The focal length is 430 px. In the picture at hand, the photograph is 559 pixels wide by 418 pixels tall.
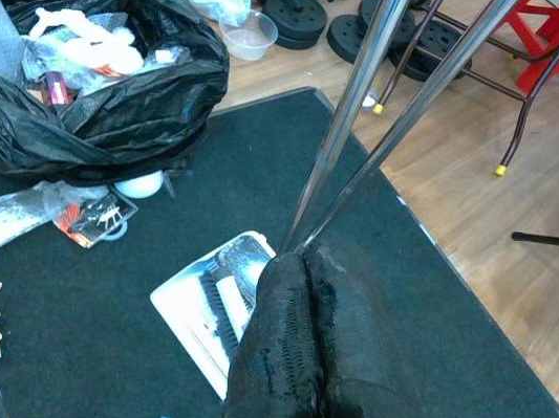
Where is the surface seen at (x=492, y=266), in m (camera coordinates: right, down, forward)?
(0.524, 0.141, 1.044)

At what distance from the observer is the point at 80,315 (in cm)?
73.7

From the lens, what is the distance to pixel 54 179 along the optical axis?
781 mm

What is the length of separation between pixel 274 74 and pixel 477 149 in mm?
637

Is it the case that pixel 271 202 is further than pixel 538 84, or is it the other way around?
pixel 538 84

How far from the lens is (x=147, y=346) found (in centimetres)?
74.3

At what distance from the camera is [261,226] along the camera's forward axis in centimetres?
91.7

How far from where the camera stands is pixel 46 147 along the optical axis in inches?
25.65

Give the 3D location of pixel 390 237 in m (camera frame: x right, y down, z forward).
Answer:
(0.262, 0.065, 1.001)

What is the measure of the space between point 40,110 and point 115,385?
45.3cm

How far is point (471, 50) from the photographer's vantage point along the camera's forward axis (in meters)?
0.33

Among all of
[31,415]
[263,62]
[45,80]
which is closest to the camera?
[31,415]

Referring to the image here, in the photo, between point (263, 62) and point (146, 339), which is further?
point (263, 62)

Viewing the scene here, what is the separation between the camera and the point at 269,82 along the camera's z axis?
3.768 feet

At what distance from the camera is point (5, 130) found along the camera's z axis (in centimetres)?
62.6

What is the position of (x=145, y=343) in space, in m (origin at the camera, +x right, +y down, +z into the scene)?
(-0.231, 0.231, 0.745)

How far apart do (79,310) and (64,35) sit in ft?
1.66

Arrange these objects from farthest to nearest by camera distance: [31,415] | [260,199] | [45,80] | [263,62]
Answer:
[263,62] > [260,199] > [45,80] > [31,415]

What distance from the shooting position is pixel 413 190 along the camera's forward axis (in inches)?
43.23

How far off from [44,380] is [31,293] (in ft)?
0.48

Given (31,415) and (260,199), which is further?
(260,199)

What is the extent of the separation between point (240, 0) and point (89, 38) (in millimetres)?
518

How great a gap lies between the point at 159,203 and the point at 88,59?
30.7cm
